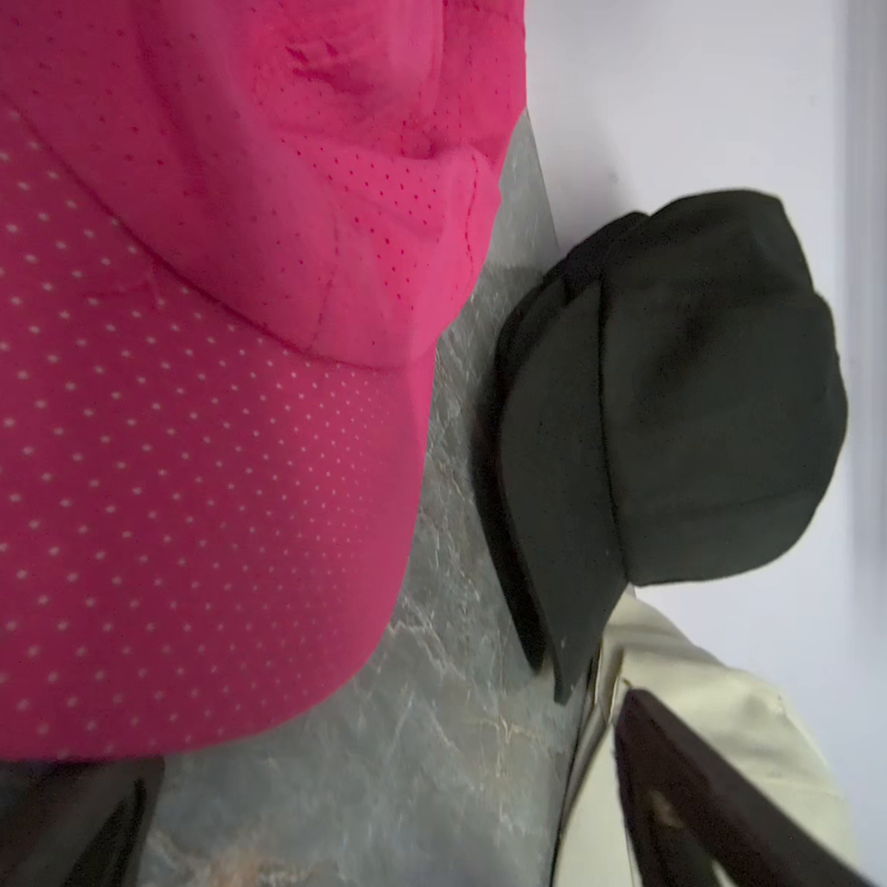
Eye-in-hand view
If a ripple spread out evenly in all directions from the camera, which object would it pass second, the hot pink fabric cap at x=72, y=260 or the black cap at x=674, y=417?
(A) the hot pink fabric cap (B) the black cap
B
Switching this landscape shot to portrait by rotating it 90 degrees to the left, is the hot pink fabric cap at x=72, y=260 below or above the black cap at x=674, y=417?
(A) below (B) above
A
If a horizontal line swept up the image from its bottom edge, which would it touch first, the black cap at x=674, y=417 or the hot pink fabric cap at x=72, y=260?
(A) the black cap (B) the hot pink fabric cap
A
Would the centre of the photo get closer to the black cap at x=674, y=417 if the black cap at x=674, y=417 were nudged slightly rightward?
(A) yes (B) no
B
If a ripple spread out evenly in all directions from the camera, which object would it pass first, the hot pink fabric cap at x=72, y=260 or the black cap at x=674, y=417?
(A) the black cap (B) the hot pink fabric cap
B
